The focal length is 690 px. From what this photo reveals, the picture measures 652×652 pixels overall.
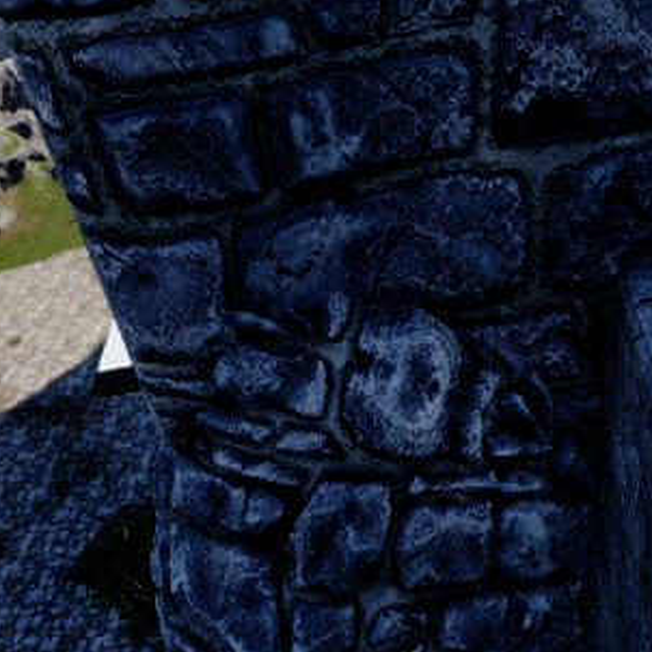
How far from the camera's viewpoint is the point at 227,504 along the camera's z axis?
299 cm

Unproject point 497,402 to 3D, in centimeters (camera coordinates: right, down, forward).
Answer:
(75, 35, 299)

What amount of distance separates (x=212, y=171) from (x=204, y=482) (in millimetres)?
1344

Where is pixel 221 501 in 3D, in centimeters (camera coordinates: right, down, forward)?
(-47, 80, 304)

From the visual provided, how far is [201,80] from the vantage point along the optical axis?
244cm

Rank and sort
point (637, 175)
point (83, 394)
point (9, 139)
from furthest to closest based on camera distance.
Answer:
point (9, 139)
point (83, 394)
point (637, 175)

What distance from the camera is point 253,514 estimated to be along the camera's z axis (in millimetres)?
2844

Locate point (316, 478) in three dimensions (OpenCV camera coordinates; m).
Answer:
(-0.04, 0.64, 2.82)

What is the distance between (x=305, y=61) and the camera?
2.44m

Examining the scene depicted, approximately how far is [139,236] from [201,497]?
1.17 m

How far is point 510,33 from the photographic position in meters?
2.45

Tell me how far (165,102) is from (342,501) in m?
1.60

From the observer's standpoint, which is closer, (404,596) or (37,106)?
(37,106)

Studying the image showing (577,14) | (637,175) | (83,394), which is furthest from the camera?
(83,394)

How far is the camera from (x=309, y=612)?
2.87 meters

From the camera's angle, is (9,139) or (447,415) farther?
(9,139)

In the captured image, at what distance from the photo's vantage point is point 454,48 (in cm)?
245

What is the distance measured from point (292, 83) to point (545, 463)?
6.56ft

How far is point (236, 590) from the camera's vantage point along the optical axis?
298 cm

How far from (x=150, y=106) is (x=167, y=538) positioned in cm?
199

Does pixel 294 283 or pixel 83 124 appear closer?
pixel 83 124

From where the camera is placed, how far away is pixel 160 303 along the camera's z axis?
282cm

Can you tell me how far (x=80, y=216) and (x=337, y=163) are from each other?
991 millimetres
